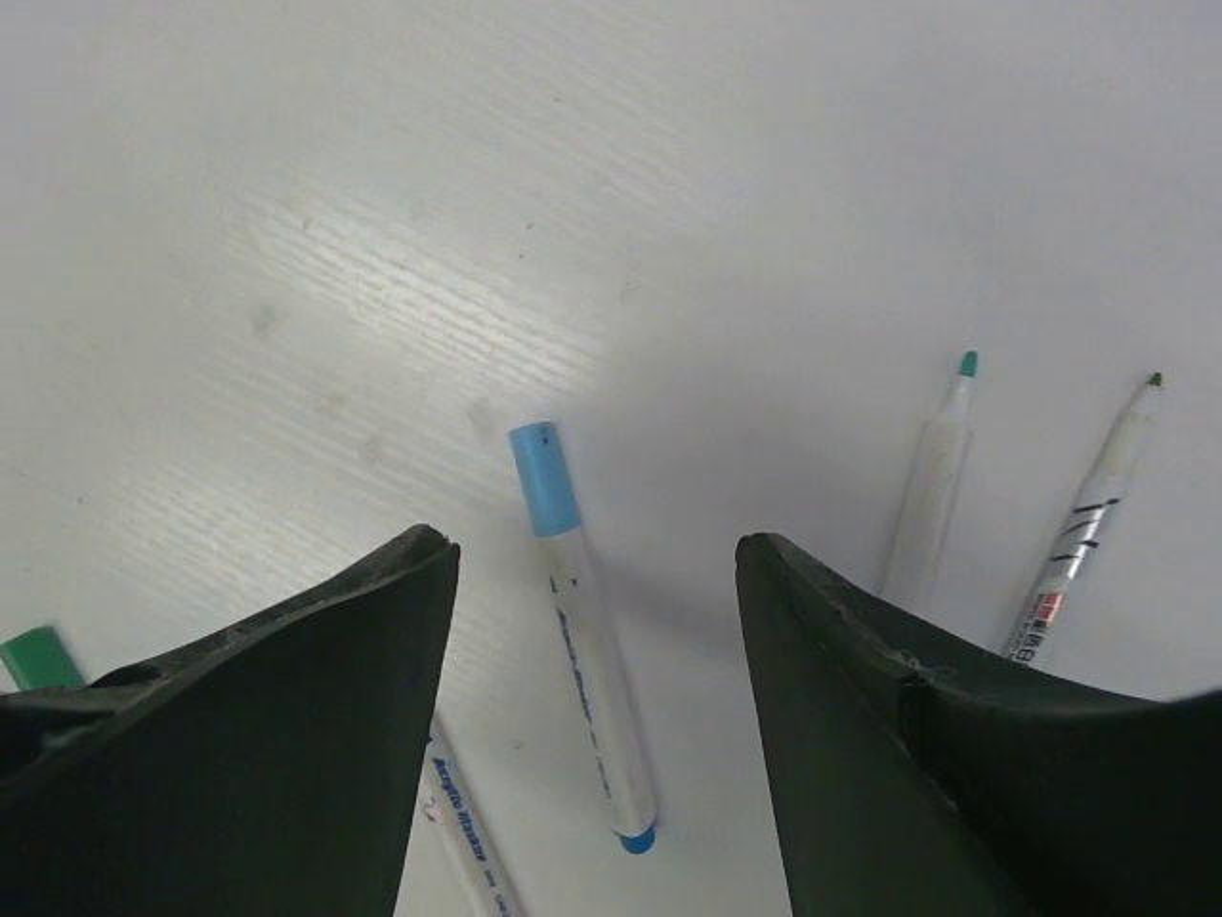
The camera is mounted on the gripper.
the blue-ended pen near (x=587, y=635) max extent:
0.12 m
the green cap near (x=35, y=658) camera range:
0.21 m
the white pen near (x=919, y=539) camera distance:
0.21 m
